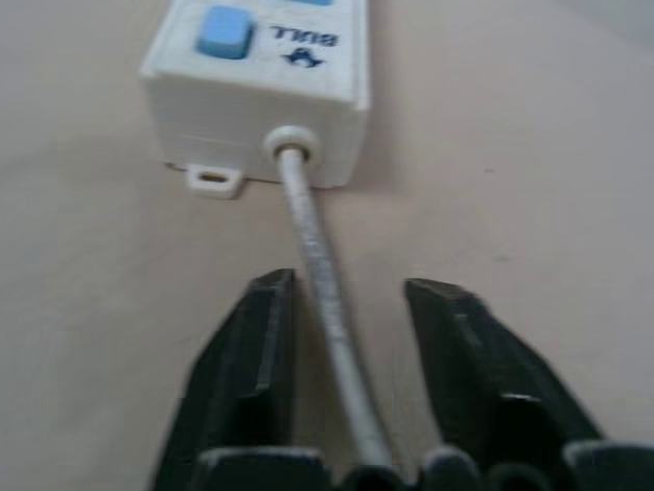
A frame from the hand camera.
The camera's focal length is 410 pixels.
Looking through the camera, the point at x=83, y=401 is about 0.09m away.
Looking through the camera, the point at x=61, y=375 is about 0.09m away.
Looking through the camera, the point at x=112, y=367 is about 0.10m away.
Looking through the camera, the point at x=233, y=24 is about 0.11m away.
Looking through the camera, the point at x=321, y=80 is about 0.11m away.
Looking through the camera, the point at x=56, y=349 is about 0.10m away.
